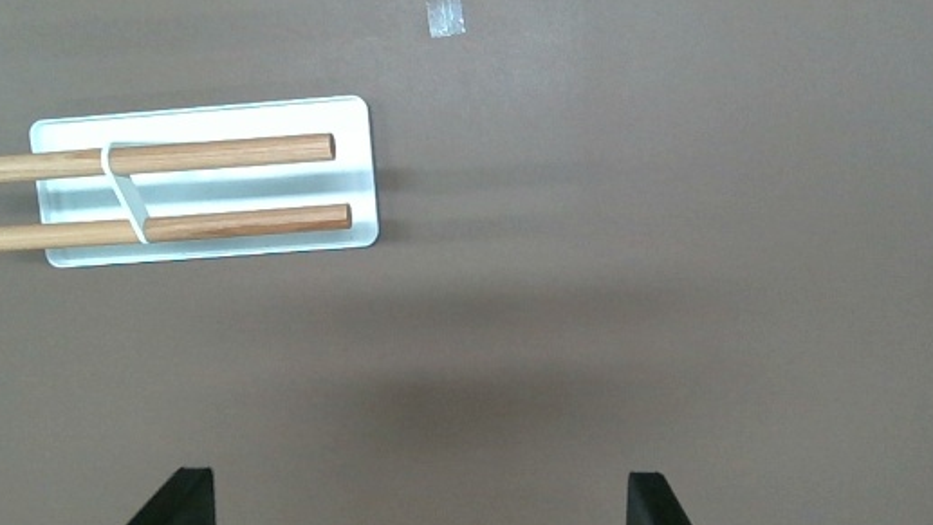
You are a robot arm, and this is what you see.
The alignment correction needed for the smooth white tray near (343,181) in the gripper's own frame is 0.077 m to the left and 0.061 m up.
Measured from the fingertips, the small white scrap is 0.380 m away.
Depth-wise, along the approach, the smooth white tray lies in front of the fingers by 0.333 m.
